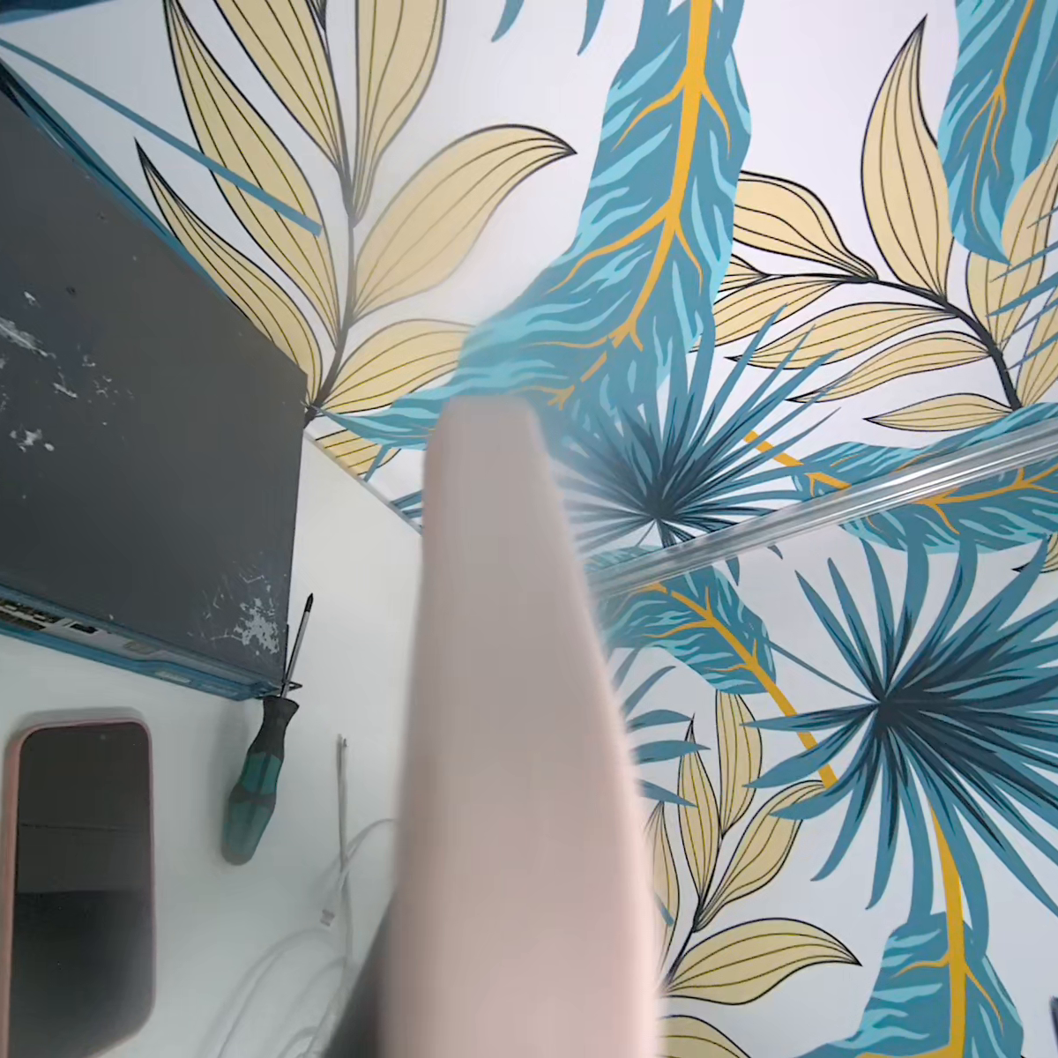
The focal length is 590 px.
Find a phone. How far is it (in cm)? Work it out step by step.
Position in the image: (74, 953)
Opposite edges: (0, 886), (152, 890)
Size in the image = sqrt((152 - 0)^2 + (890 - 886)^2) = 152 px
Physical size: about 7.5 cm
Depth = focal length * physical size / size in the image = 590 * 7.5 / 152 = 29.1 cm
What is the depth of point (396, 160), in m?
0.43
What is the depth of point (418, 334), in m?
0.56
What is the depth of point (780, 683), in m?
0.80
